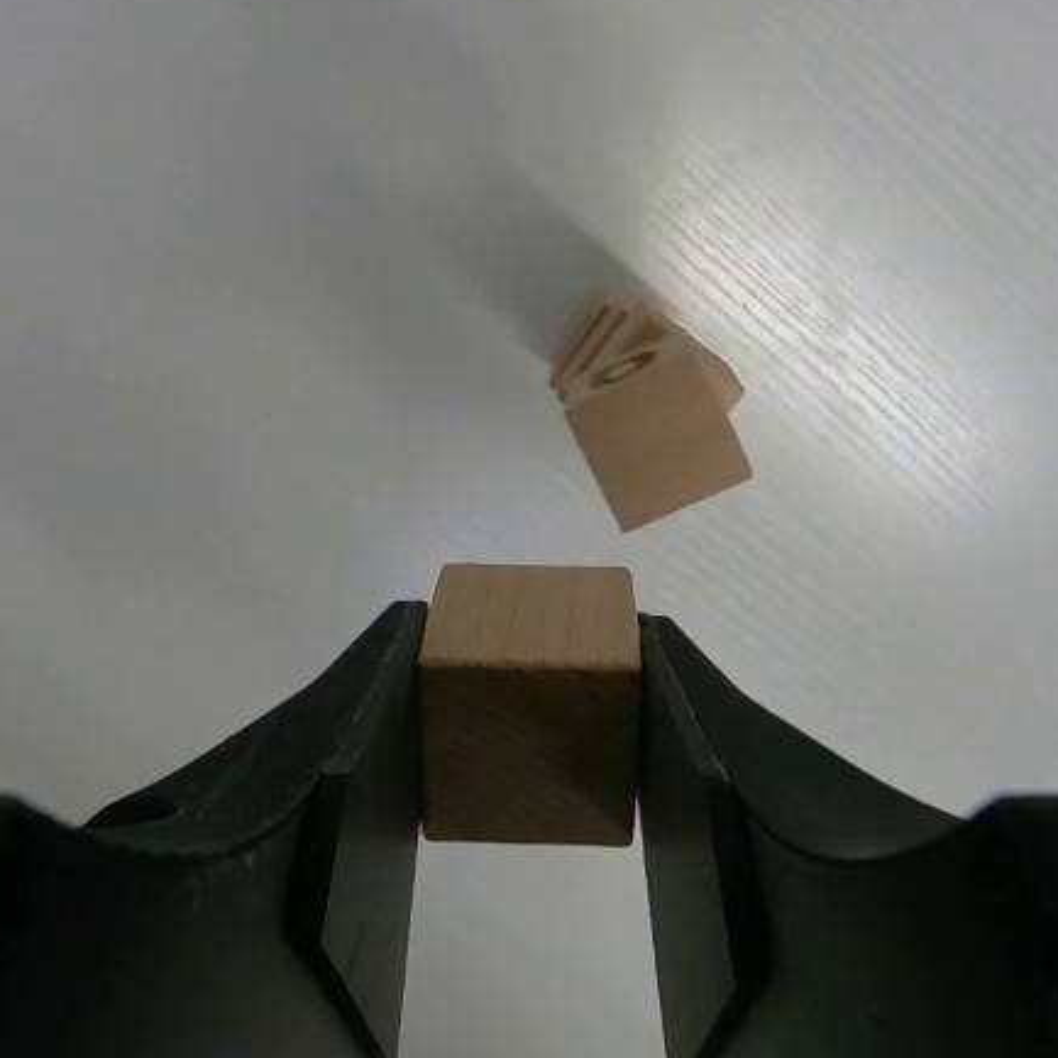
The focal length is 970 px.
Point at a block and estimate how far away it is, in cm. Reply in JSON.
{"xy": [529, 660], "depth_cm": 12.2}
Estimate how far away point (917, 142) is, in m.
0.28
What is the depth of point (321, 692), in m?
0.10
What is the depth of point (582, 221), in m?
0.29
